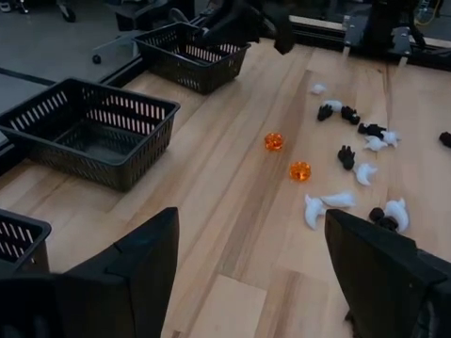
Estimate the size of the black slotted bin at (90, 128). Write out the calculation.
Physical size ≈ 15.9 cm
Edges: (12, 108), (164, 151)
Size in pixels = √((164 − 12)² + (151 − 108)²) = 158 px
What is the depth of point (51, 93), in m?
0.347
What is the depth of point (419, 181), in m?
0.342
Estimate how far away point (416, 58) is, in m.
0.576
